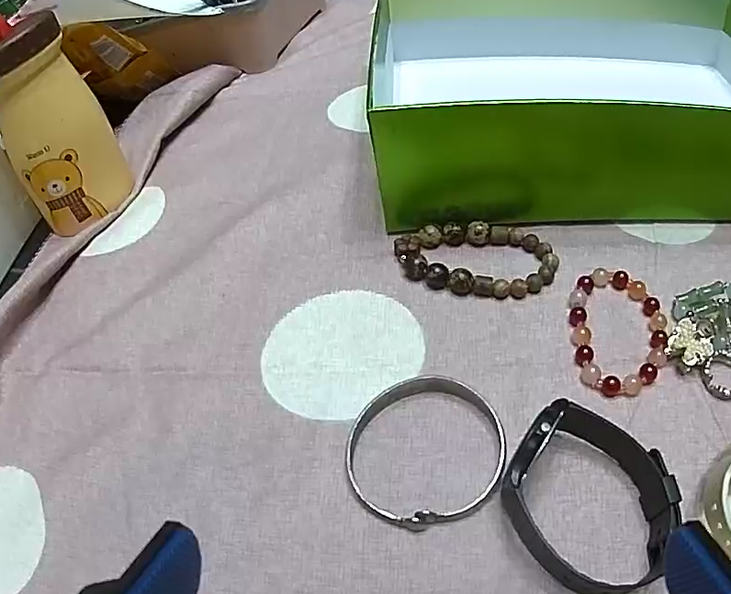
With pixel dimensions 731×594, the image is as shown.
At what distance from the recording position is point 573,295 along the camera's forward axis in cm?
24.1

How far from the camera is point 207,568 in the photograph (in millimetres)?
188

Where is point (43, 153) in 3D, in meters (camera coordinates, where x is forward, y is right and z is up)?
(0.296, -0.196, 0.091)

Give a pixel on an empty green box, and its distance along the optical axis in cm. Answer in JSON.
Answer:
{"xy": [614, 169], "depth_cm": 24.6}

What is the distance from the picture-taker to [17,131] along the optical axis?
28.4cm

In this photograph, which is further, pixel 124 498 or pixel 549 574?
pixel 124 498

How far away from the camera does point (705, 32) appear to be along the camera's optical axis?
0.359m

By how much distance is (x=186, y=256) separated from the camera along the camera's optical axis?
11.90 inches

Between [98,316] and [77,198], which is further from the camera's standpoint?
[77,198]

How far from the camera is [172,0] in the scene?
38.2cm

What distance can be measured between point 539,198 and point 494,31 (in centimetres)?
19.9

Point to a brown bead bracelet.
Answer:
(475,255)

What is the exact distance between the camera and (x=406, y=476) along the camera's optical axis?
0.662ft

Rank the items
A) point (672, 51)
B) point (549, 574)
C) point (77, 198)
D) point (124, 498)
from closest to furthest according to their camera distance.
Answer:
point (549, 574)
point (124, 498)
point (77, 198)
point (672, 51)

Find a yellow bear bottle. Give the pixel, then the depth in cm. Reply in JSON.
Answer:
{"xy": [58, 129], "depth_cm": 29.5}

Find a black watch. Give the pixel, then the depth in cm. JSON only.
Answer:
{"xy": [588, 508], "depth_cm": 18.1}

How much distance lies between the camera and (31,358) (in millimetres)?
273

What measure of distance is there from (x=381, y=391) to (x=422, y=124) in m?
0.115

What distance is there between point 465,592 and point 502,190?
180mm

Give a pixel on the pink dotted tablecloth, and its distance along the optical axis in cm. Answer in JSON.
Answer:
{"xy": [209, 351], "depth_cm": 25.6}

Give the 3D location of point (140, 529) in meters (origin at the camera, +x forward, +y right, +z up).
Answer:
(0.202, -0.094, -0.090)

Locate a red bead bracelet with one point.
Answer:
(618, 334)

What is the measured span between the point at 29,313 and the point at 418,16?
1.085 feet
